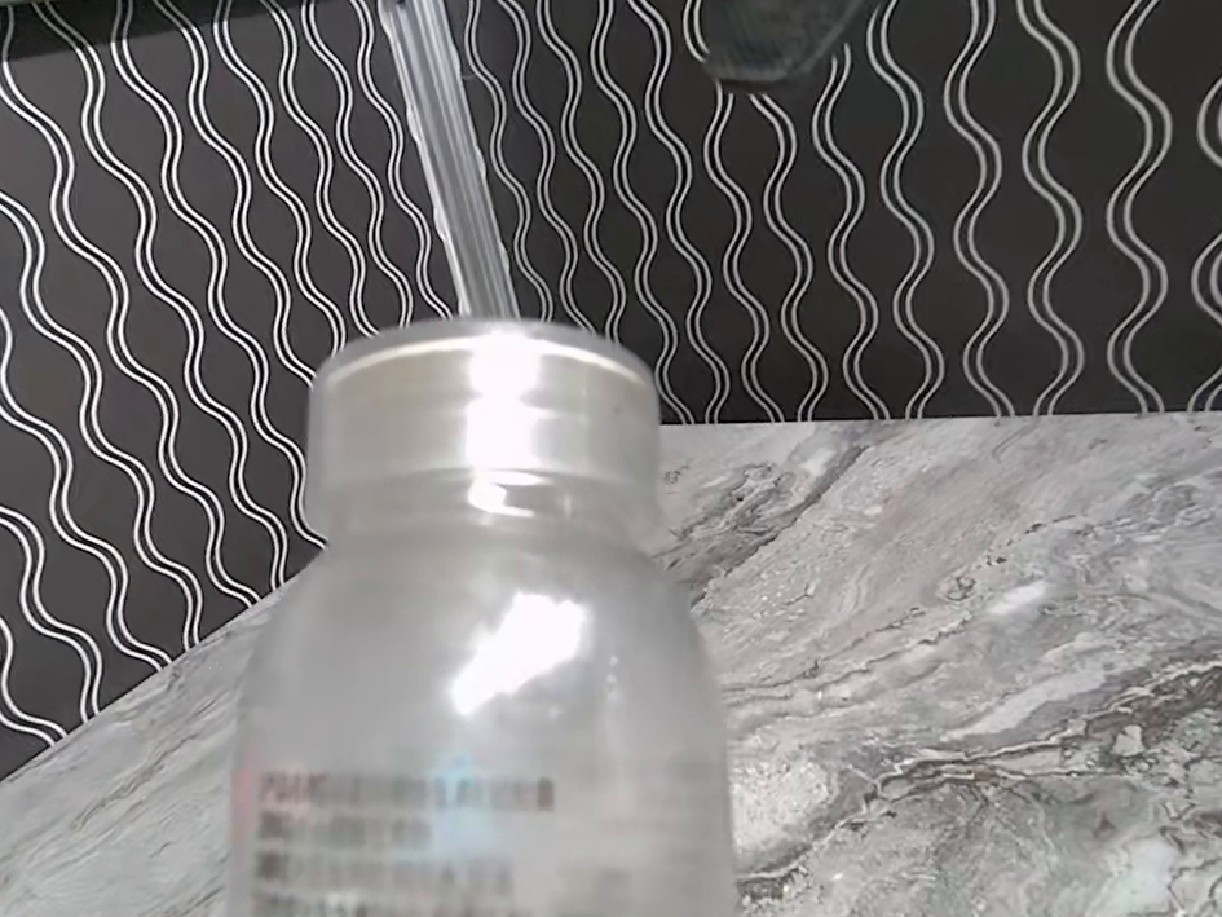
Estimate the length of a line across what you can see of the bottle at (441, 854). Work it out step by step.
Physical span ≈ 4.4 cm
Edges: (233, 854), (731, 854)
Apparent span = 731 - 233 = 498 px
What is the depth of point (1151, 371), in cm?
53.4
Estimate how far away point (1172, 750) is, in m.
0.29
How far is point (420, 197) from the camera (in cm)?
78.1
